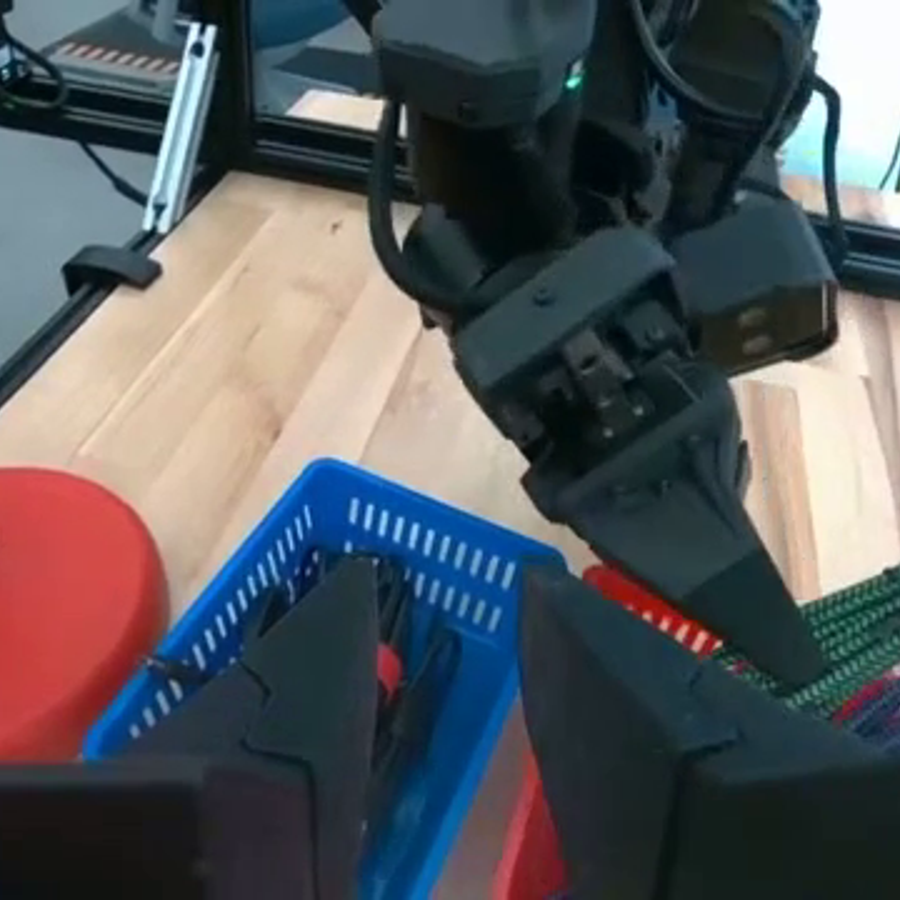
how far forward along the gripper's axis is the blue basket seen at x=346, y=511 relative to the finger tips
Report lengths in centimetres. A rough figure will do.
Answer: 22cm
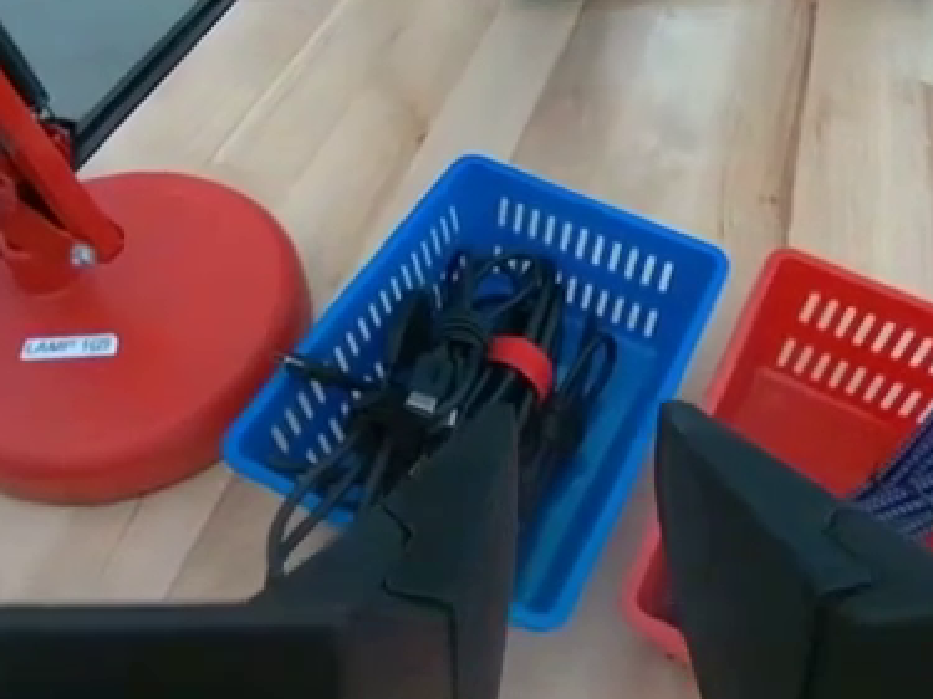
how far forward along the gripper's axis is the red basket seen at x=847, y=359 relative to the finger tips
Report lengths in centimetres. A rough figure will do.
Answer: 19cm
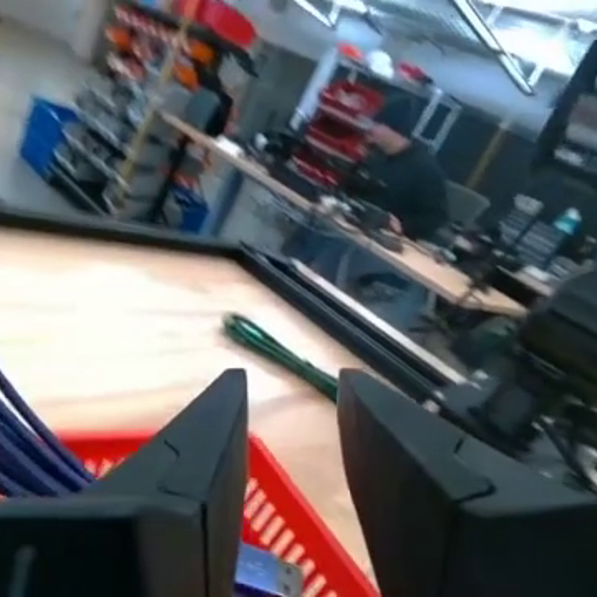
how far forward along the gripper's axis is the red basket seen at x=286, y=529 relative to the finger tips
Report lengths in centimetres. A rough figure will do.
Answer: 8cm
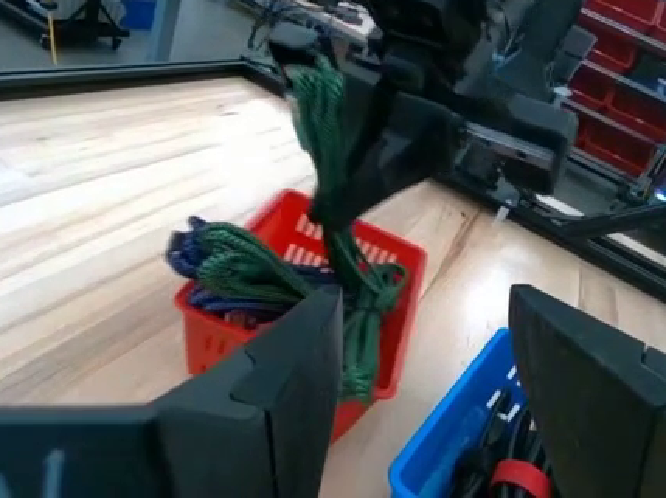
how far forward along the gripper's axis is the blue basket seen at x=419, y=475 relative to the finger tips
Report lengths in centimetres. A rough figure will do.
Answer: 8cm
